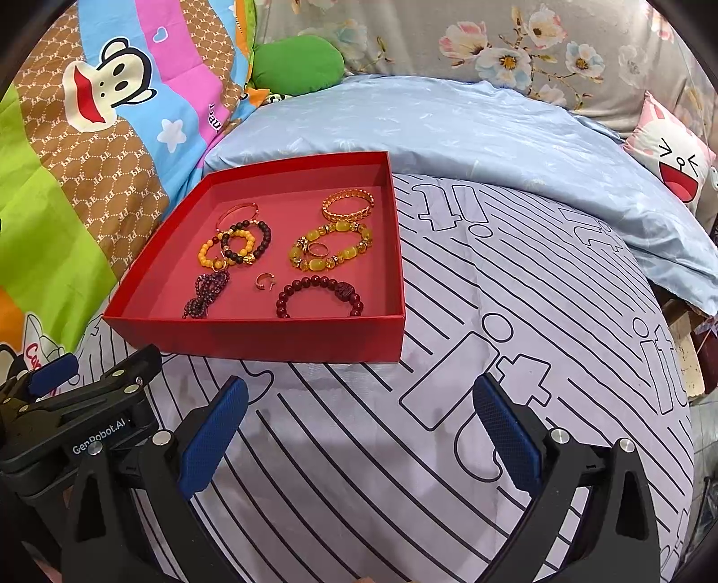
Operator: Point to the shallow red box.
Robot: column 269, row 341
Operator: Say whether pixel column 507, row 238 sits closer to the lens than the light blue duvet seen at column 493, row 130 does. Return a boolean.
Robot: True
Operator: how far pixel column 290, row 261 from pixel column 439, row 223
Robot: 0.155 m.
